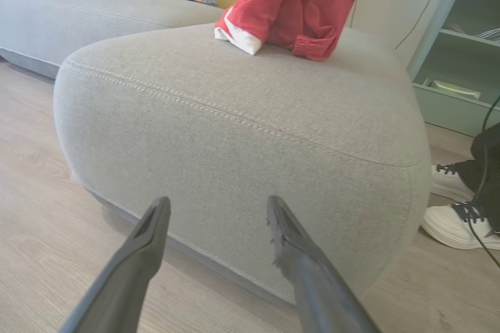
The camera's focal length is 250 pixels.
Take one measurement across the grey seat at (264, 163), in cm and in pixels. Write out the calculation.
True size ≈ 53.1 cm
Endpoints: (66, 157), (429, 169)
Size in pixels = √((429 − 66)² + (169 − 157)²) = 363 px
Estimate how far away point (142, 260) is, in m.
0.08
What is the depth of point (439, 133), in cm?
124.0
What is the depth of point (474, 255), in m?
0.60
